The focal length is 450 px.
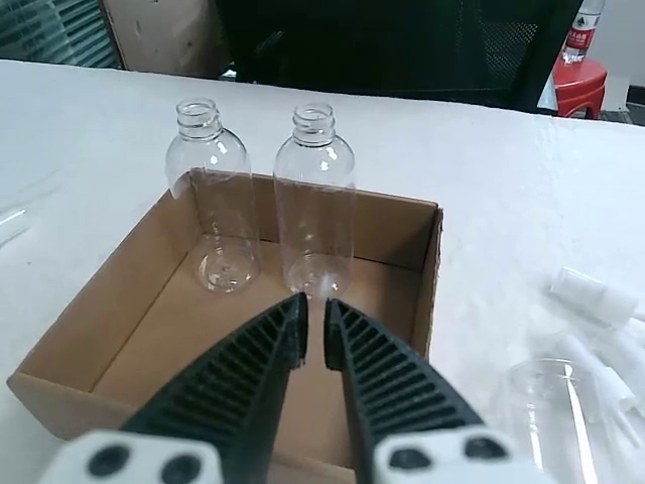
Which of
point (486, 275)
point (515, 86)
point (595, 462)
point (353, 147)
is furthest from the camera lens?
point (515, 86)

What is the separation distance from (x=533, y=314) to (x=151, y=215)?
0.787 feet

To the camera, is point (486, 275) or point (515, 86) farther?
point (515, 86)

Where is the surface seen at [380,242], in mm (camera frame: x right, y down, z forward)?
(31, 0, 287)

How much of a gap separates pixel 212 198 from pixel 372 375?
16.7 cm

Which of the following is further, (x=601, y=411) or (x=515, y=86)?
(x=515, y=86)

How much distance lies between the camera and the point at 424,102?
507 millimetres

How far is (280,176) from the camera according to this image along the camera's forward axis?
9.21 inches

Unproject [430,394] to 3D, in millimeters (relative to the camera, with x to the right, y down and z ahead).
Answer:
(20, 31, 93)

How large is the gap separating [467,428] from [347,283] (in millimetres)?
206

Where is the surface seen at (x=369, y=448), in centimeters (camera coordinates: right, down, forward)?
(0.6, 3.6, 7.9)

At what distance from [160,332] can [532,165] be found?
0.345m

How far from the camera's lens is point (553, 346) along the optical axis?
0.881 feet

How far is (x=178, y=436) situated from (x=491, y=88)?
2.206ft

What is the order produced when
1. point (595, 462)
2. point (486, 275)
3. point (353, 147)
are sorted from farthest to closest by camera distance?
point (353, 147) > point (486, 275) > point (595, 462)

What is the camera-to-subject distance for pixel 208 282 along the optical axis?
11.28 inches

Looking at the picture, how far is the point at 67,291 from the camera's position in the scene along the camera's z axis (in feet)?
0.962

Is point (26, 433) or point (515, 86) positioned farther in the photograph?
point (515, 86)

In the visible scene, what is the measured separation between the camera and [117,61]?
135.9 centimetres

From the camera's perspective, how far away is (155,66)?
1532 mm

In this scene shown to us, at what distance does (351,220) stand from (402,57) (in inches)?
18.29

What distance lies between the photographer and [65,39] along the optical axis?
3.827ft

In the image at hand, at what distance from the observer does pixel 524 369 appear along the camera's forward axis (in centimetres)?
25.6
